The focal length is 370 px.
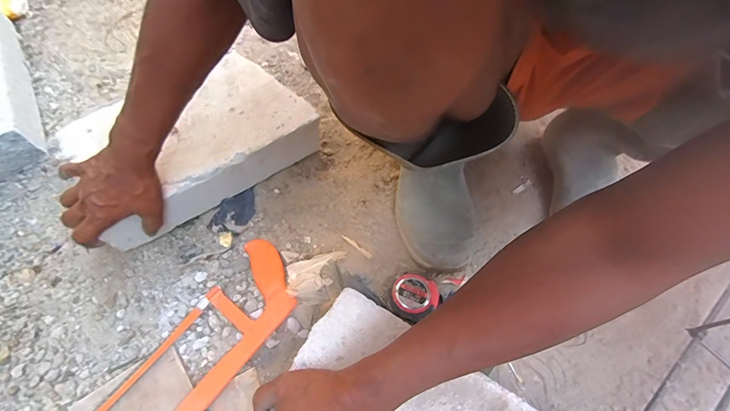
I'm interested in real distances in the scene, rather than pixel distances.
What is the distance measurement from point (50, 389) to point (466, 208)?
0.562 meters

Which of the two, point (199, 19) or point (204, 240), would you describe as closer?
point (199, 19)

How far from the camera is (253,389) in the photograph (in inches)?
17.36

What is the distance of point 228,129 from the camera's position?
529mm

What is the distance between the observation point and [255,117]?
537 mm

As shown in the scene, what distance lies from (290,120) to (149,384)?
379 millimetres

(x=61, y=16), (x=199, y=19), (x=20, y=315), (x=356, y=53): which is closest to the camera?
(x=356, y=53)

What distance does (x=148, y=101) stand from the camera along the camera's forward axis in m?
0.373

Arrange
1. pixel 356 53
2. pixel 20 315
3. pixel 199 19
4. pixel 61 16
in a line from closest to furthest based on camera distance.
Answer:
1. pixel 356 53
2. pixel 199 19
3. pixel 20 315
4. pixel 61 16

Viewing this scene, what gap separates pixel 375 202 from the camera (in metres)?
0.555

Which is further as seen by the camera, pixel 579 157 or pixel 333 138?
pixel 333 138

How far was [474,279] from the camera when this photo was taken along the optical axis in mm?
323

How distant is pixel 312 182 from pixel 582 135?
15.48 inches

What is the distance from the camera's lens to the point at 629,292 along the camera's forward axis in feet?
0.829

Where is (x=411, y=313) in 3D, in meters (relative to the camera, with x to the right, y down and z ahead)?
(0.057, 0.132, 0.448)

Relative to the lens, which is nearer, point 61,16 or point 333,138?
point 333,138

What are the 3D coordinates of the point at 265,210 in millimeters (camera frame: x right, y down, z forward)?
(-151, 8, 557)

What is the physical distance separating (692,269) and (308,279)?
0.371 metres

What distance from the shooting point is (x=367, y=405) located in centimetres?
32.2

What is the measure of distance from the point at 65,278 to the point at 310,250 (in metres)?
0.335

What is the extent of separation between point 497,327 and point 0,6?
99.7cm

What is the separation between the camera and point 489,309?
291 millimetres

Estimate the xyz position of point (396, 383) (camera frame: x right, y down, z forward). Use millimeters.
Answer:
(28, 154, 316)
